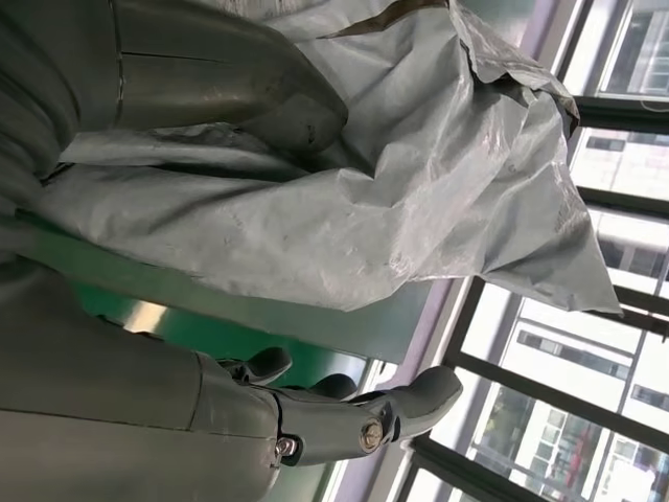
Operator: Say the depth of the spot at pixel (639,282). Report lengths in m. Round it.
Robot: 2.72
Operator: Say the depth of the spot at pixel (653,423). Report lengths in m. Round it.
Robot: 2.43
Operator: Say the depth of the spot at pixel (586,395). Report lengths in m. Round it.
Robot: 2.63
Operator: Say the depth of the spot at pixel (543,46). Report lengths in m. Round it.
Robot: 2.86
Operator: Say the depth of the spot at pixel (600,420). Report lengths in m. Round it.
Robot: 2.55
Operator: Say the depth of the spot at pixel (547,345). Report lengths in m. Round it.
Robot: 2.83
